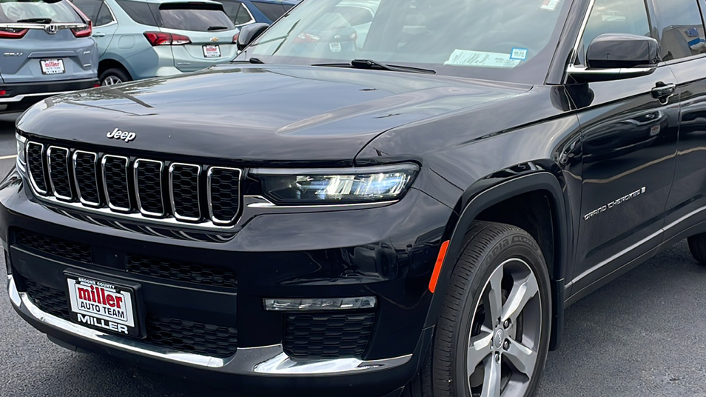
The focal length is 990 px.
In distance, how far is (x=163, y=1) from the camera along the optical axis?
13.4 m

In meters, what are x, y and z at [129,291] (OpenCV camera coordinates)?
(-0.71, 0.29, 3.15)

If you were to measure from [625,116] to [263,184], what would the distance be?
191 centimetres

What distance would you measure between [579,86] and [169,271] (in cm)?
184

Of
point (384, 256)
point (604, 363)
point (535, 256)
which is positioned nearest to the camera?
point (384, 256)

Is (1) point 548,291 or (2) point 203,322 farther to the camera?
(1) point 548,291

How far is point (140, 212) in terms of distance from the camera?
3.16 meters

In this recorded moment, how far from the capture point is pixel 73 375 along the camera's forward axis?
4.14m

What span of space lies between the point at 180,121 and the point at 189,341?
2.31 feet

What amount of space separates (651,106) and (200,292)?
2414 mm

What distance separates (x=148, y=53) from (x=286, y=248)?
10.8 meters

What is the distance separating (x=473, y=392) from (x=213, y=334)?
3.18ft

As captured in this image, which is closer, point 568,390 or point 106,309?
point 106,309

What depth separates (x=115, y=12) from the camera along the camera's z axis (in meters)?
13.5

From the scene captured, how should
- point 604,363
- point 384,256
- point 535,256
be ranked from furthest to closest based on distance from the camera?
point 604,363 → point 535,256 → point 384,256

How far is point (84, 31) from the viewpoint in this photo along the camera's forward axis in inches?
477

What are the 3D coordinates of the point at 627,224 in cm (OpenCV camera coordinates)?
(122, 11, 436)

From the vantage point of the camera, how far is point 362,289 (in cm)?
293

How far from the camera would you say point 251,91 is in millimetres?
3644

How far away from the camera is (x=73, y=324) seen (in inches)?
134

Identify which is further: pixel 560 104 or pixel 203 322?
pixel 560 104

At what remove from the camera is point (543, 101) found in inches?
146

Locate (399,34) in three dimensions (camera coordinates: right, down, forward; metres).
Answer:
(0.21, -0.73, 4.38)
